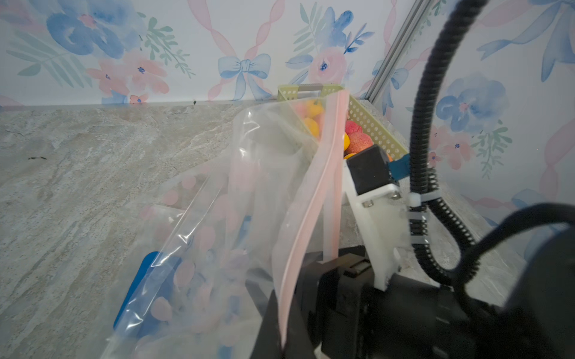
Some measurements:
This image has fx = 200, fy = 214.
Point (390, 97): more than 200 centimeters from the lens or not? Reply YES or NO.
NO
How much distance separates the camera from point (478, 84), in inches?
20.3 inches
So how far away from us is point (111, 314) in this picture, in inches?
9.5 inches
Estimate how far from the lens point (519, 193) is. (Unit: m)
0.479 meters
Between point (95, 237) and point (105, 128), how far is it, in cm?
22.7 centimeters
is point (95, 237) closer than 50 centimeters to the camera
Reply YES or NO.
YES
